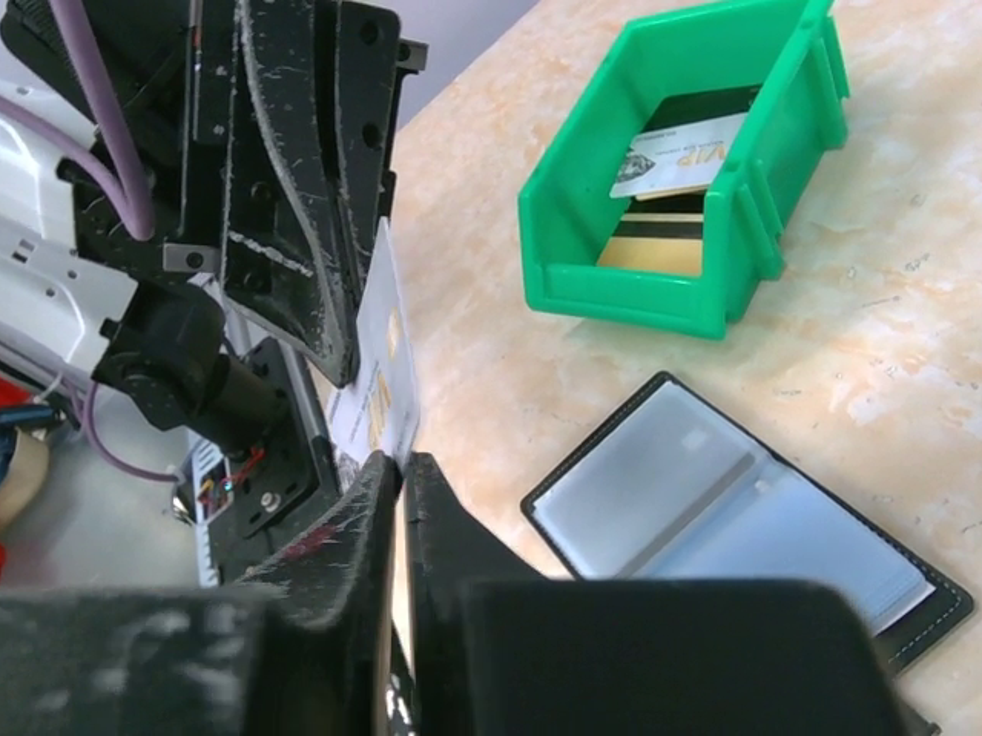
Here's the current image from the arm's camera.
(1) If a hook dragged the green bin located at column 726, row 45 horizontally until it lined up with the picture's centre, would it move right or left?
A. left B. right
Solution: A
(2) If this photo were printed across a two-page spread, which page would the green bin located at column 726, row 45 be on, left or right?
A. left B. right
Solution: B
